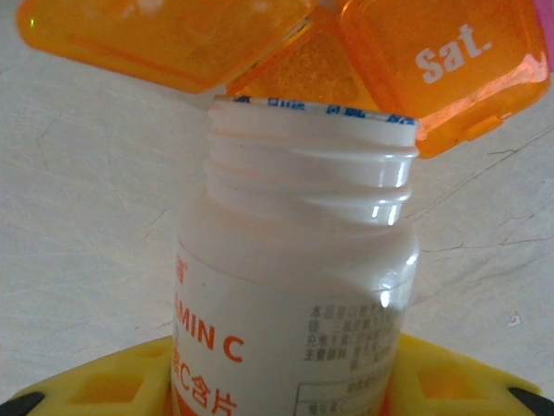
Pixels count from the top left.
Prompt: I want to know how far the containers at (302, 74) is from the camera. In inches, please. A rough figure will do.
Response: 3 inches

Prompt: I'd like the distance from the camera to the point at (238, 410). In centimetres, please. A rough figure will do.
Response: 6 centimetres

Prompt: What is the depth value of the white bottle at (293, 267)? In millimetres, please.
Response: 59 millimetres

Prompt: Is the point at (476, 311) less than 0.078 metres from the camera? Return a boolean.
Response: false

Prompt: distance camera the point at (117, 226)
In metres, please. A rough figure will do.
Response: 0.13 metres

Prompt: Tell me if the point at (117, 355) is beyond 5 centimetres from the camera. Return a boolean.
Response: true

